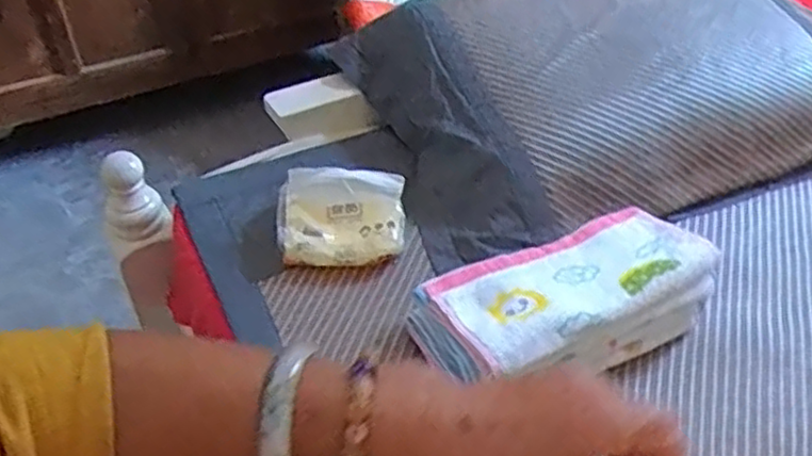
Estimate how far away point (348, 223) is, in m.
0.732
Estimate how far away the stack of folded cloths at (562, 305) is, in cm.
67.1
